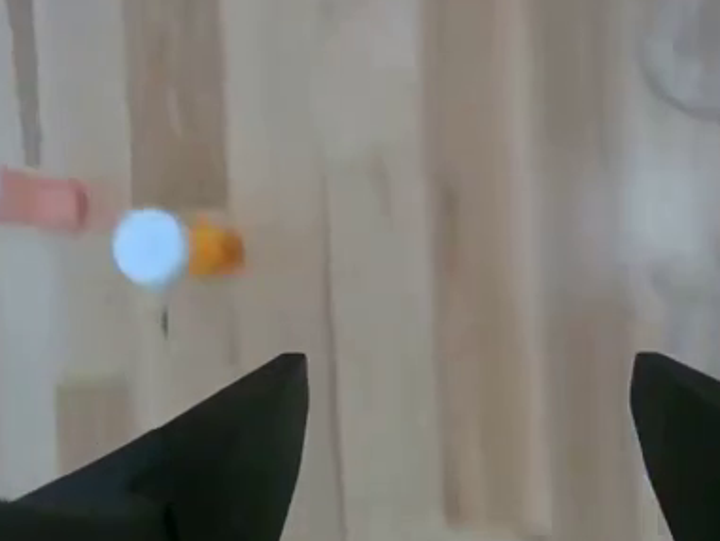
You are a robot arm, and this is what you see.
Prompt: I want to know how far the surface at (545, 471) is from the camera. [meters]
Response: About 0.255 m.

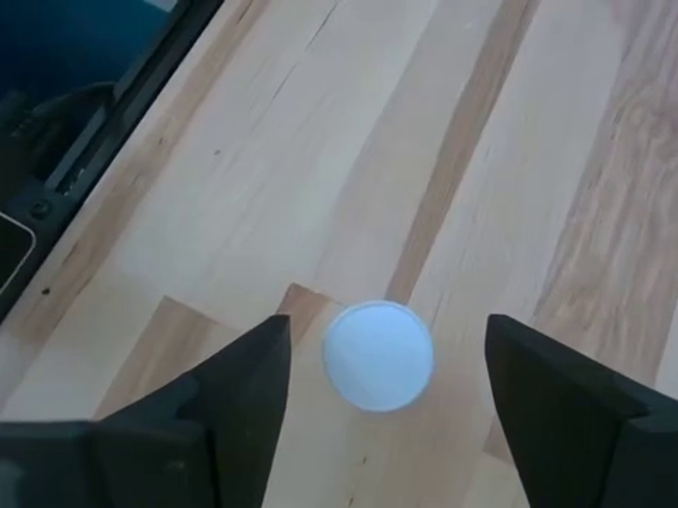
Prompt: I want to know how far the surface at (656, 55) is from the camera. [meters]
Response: About 0.201 m.

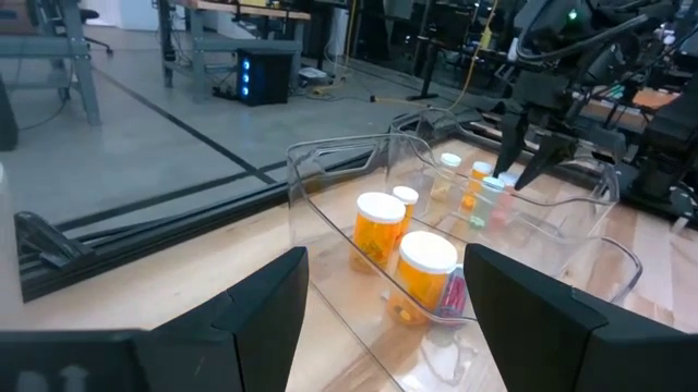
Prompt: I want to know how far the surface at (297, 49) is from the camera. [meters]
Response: About 3.288 m.

